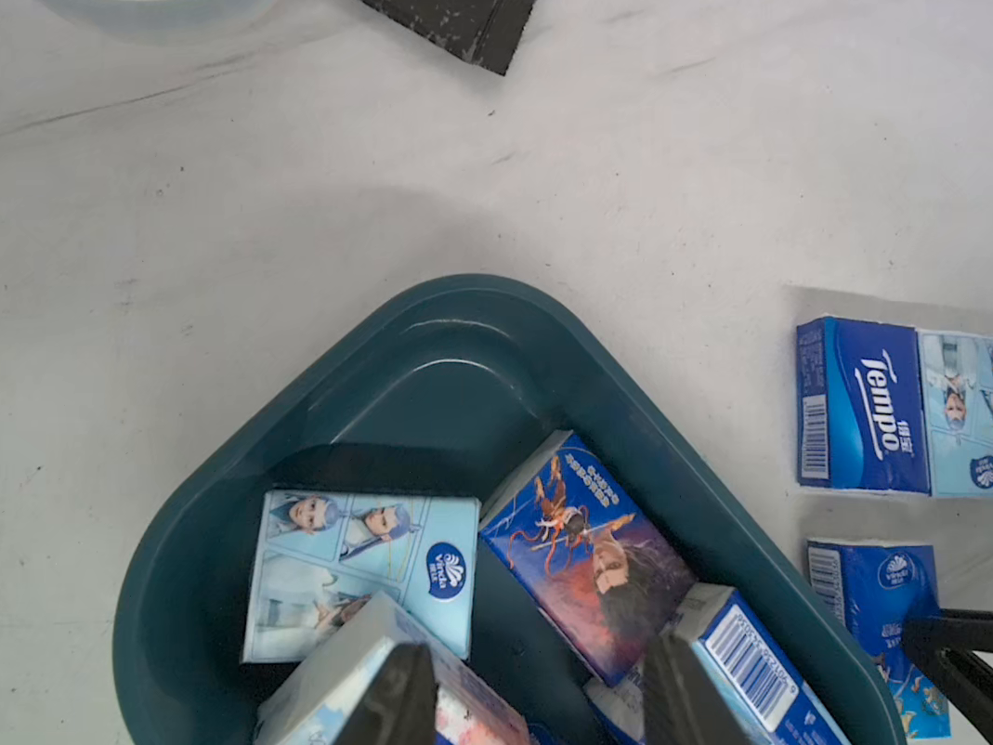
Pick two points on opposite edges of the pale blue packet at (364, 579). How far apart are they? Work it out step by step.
Physical span: about 7.2 cm
Edges: (254, 572), (473, 587)
Span in the image = sqrt((473 - 254)^2 + (587 - 572)^2) = 220 px
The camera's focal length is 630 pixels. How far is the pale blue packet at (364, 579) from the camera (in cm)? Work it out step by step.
Distance from the camera = focal length * physical span / span in the image = 630 * 7.2 / 220 = 20.6 cm
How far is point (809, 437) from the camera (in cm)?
28.8
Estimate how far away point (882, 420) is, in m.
0.279
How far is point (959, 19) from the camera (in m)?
0.382
